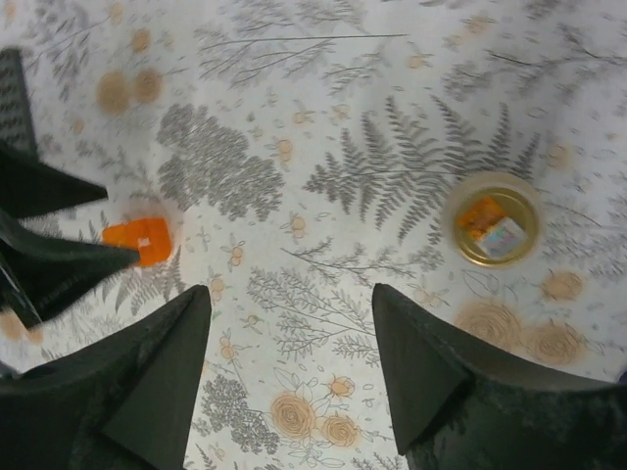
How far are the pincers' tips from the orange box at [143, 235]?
around 252 millimeters
